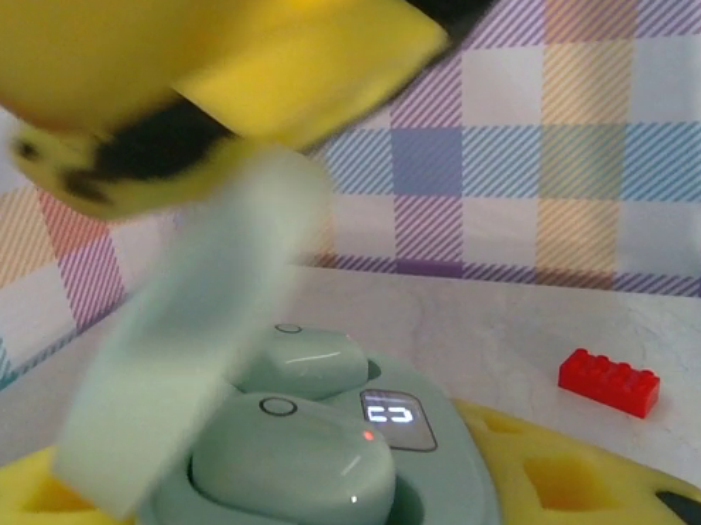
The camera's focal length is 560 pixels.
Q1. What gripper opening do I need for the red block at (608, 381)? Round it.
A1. 3 centimeters

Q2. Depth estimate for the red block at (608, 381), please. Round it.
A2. 42 centimeters

